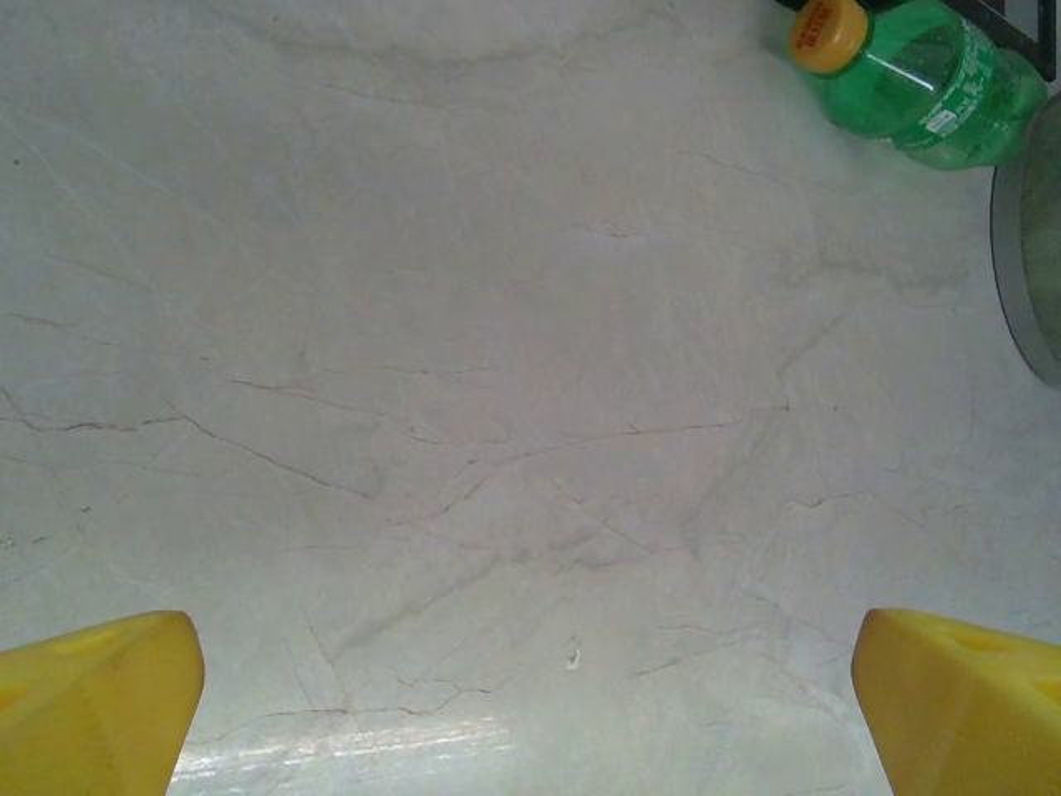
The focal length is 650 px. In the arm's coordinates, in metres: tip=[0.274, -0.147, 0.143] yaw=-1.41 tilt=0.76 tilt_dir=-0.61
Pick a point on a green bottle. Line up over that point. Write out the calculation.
Green bottle: at (912, 75)
Going straight down, the gripper lands at: (299, 540)
Error right in the picture ≈ 0.251 m
Error up in the picture ≈ 0.192 m
Picture right, in the arm's axes = (cos(yaw), sin(yaw)) = (cos(-1.41), sin(-1.41)) = (0.160, -0.987)
Picture up, in the arm's axes = (-sin(yaw), cos(yaw)) = (0.987, 0.160)
Move = error right × picture right + error up × picture up = 0.251 × (0.160, -0.987) + 0.192 × (0.987, 0.160) = (0.230, -0.217) m
Goal = tip + move = (0.274, -0.147) + (0.230, -0.217) = (0.504, -0.364) m
Distance to move = √(0.230² + (-0.217)²) = 0.316 m
Lined up before the move (within 0.02 m)? 0.316 ≥ 0.02, so no
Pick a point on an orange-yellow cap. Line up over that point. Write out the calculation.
Orange-yellow cap: at (831, 29)
Going straight down, the gripper lands at: (299, 540)
Error right in the picture ≈ 0.208 m
Error up in the picture ≈ 0.205 m
Picture right, in the arm's axes = (cos(yaw), sin(yaw)) = (cos(-1.41), sin(-1.41)) = (0.160, -0.987)
Picture up, in the arm's axes = (-sin(yaw), cos(yaw)) = (0.987, 0.160)
Move = error right × picture right + error up × picture up = 0.208 × (0.160, -0.987) + 0.205 × (0.987, 0.160) = (0.236, -0.172) m
Goal = tip + move = (0.274, -0.147) + (0.236, -0.172) = (0.510, -0.319) m
Distance to move = √(0.236² + (-0.172)²) = 0.292 m
Lined up before the move (within 0.02 m)? 0.292 ≥ 0.02, so no
